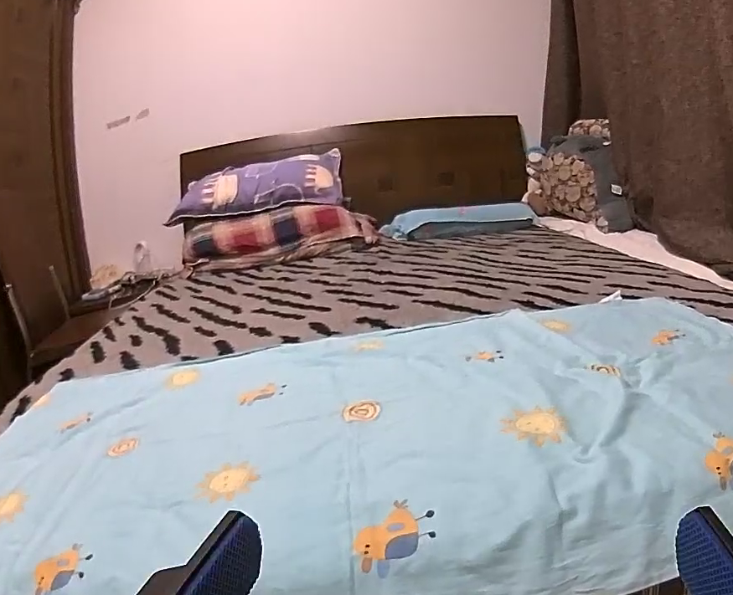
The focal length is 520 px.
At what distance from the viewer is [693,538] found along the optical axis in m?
0.088

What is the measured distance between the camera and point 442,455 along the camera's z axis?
0.415m

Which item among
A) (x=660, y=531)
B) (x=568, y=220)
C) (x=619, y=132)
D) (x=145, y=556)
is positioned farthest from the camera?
(x=568, y=220)

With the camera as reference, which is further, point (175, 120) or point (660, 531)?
point (175, 120)

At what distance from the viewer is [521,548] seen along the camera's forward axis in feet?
1.007

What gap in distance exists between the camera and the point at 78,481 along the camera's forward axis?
0.470 m

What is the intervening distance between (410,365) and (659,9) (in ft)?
4.395

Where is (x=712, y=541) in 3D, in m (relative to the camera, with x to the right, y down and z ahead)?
(0.069, 0.048, 0.078)

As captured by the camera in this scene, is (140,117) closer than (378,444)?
No

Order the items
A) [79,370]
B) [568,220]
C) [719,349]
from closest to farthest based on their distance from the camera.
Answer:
[719,349] → [79,370] → [568,220]

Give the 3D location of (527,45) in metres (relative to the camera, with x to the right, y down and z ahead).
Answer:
(0.669, -1.179, 2.084)

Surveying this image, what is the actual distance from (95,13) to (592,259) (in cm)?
241.3

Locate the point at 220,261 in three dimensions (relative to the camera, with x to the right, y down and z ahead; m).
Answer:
(-0.511, -0.134, 1.757)

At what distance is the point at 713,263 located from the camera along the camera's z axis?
1099mm

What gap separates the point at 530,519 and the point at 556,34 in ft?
7.459

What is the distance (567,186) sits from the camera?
1868mm

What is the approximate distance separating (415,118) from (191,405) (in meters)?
1.778

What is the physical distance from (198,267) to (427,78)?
1.233 metres

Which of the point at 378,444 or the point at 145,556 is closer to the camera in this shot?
the point at 145,556

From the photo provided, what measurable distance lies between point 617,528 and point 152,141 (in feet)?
7.549

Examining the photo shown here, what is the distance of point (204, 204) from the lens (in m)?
1.778

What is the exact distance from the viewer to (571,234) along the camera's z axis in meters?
1.721

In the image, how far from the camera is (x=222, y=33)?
2.026 meters
